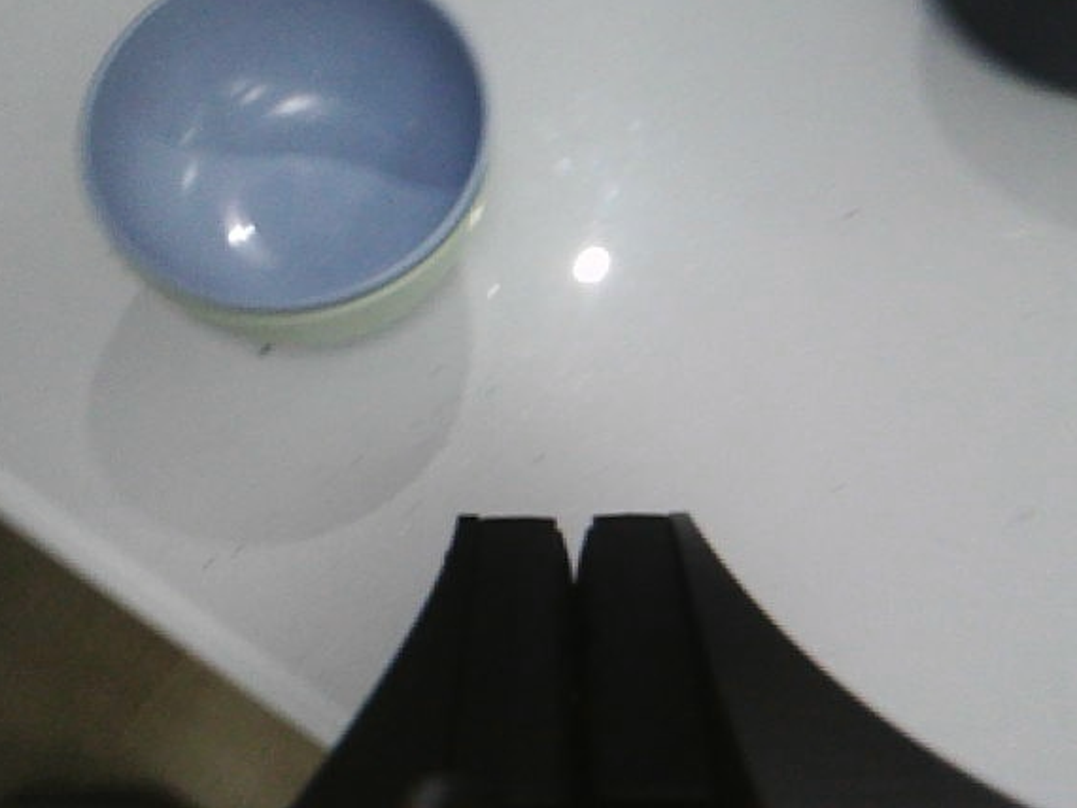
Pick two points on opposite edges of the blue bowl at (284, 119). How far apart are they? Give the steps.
Physical size: about 13.5 cm
Edge pixels: (93, 204), (478, 75)
Size in pixels = sqrt((478 - 93)^2 + (204 - 75)^2) = 406 px
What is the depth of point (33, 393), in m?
0.346
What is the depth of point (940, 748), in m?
0.301
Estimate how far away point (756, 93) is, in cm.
43.3
